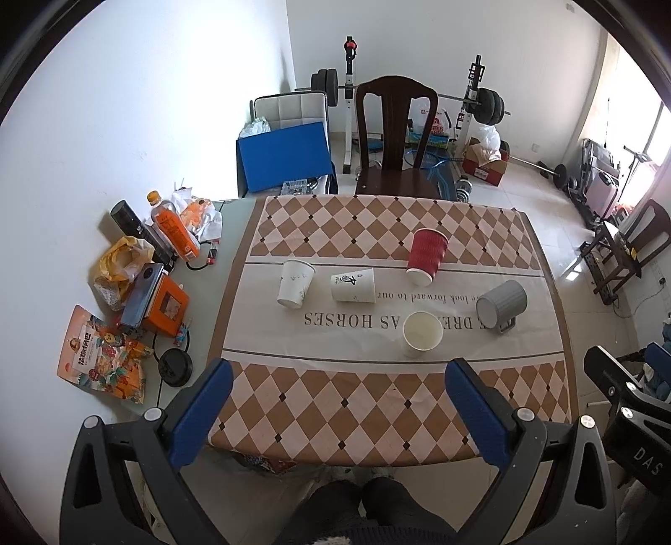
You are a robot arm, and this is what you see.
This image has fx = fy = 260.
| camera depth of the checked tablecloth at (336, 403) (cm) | 46 |
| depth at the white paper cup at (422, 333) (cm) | 45 |
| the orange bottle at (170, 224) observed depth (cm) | 52 |
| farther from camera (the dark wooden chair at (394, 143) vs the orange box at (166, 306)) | dark wooden chair |
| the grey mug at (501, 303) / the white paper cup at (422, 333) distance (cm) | 19 |
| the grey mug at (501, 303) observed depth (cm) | 46 |
